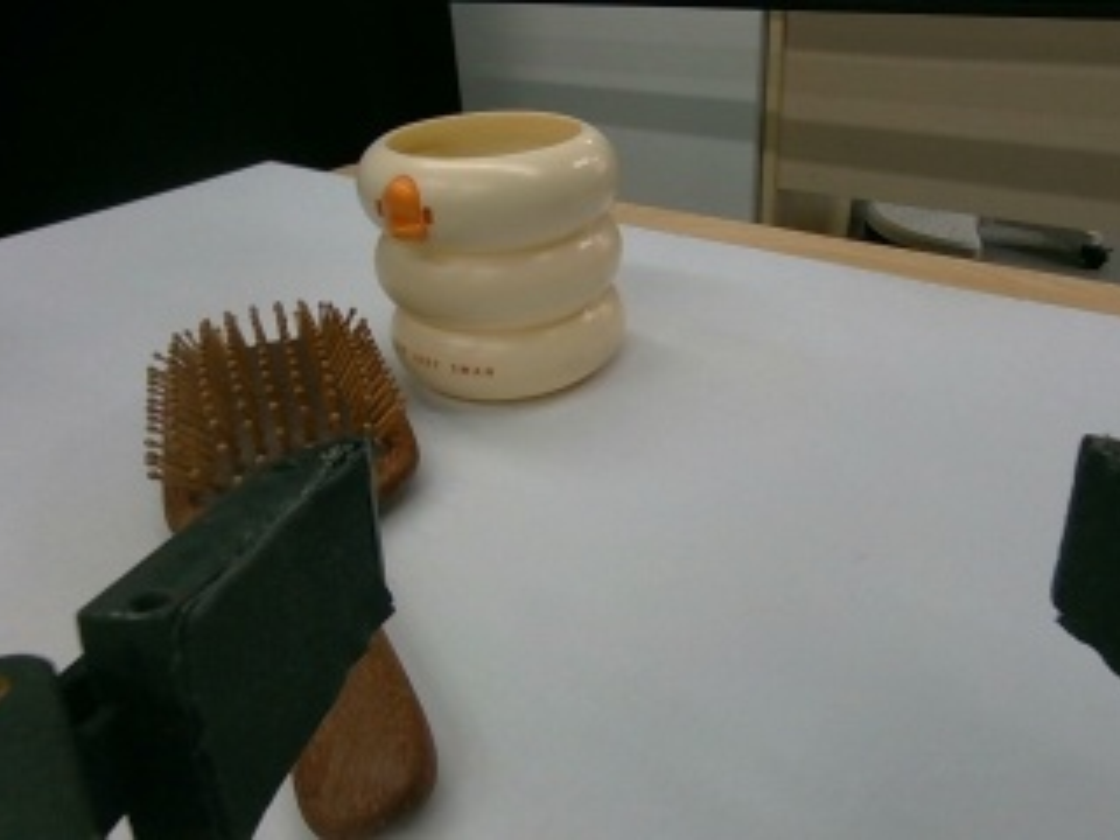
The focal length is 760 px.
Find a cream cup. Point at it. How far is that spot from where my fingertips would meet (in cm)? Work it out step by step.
Where the fingertips would meet: at (709, 463), depth ~ 11.2 cm
Cream cup: at (505, 362), depth ~ 30.1 cm
Ahead = object depth - fingertip depth = 30.1 - 11.2 = 18.9 cm
Right of the fingertips ~ -6.6 cm
Down from the fingertips ~ -2.9 cm
Distance = sqrt(ahead**2 + right**2 + down**2) = sqrt(18.9**2 + (-6.6)**2 + (-2.9)**2) = 20.2 cm
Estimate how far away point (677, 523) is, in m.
0.253
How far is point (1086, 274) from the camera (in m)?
1.857
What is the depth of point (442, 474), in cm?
27.8
